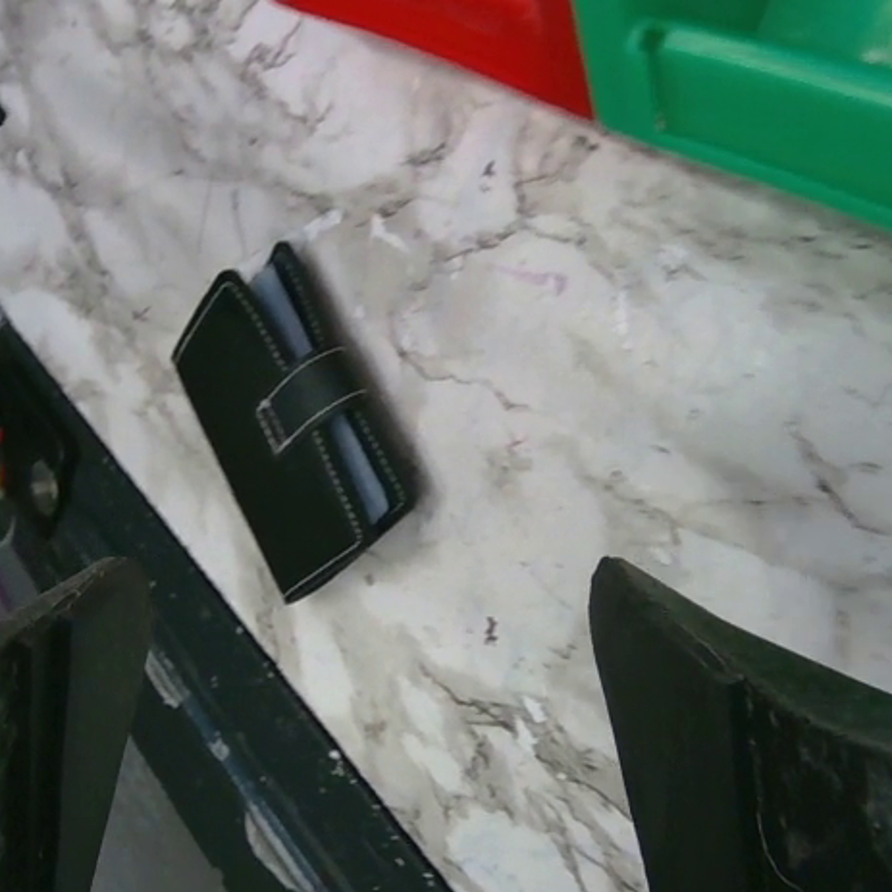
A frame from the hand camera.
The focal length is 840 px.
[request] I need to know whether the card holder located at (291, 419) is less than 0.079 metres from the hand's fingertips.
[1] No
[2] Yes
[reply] 1
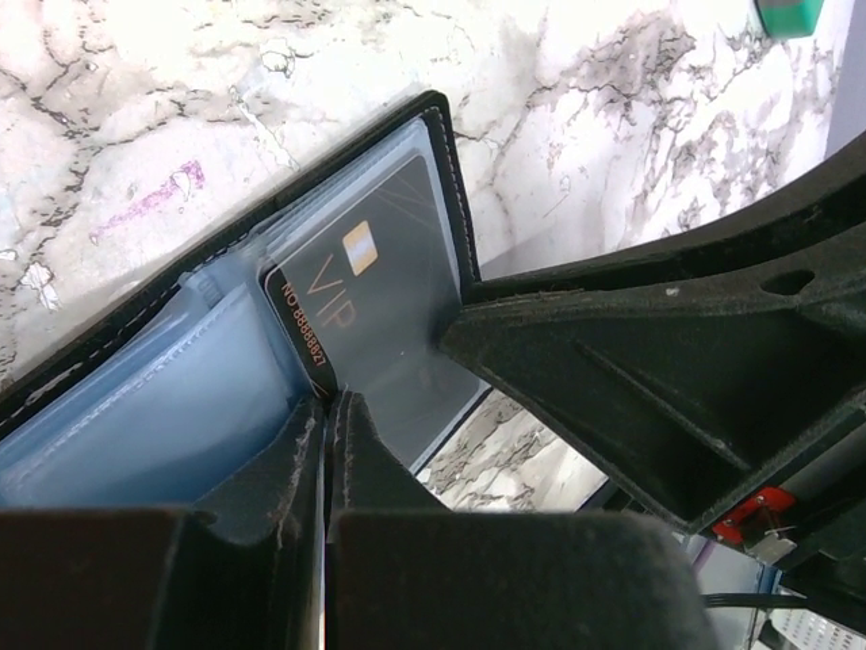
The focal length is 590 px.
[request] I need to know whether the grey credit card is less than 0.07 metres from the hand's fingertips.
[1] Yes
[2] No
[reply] 1
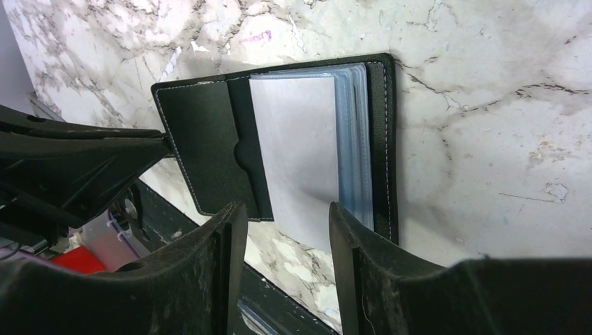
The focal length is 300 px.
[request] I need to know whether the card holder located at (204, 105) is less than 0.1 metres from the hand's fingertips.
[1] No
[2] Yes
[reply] 2
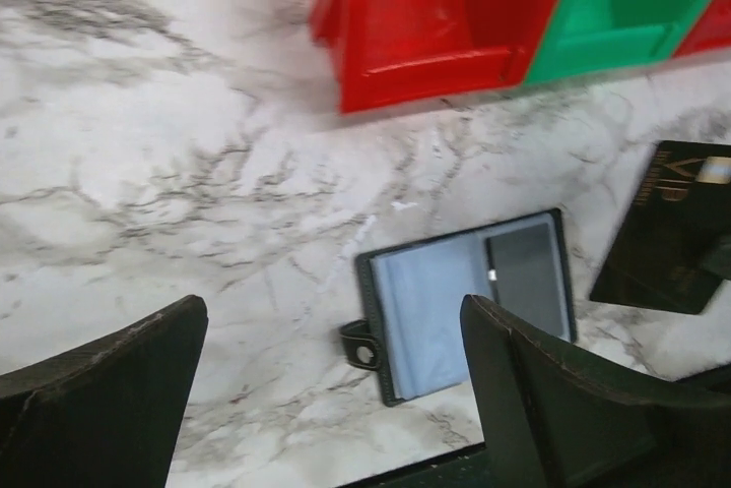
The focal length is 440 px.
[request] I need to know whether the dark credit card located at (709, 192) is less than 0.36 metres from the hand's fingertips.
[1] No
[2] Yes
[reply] 2
